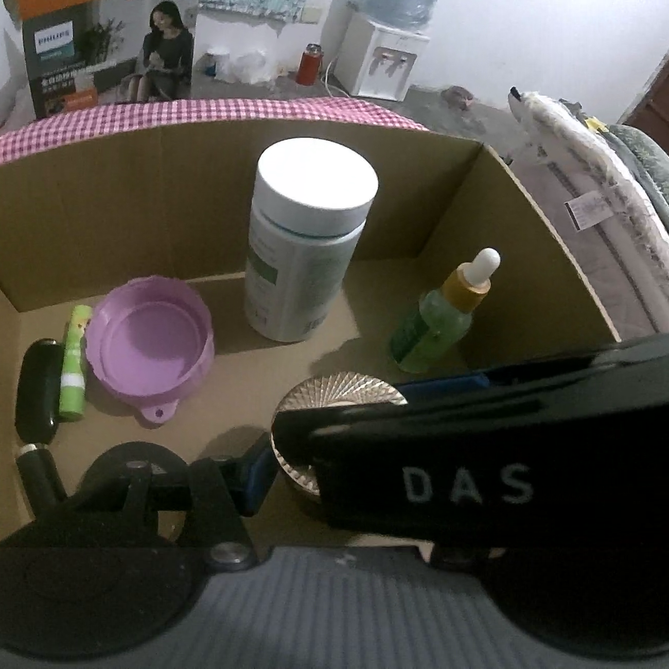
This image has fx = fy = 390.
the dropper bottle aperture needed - 0.03 meters
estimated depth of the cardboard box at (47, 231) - 0.15 meters
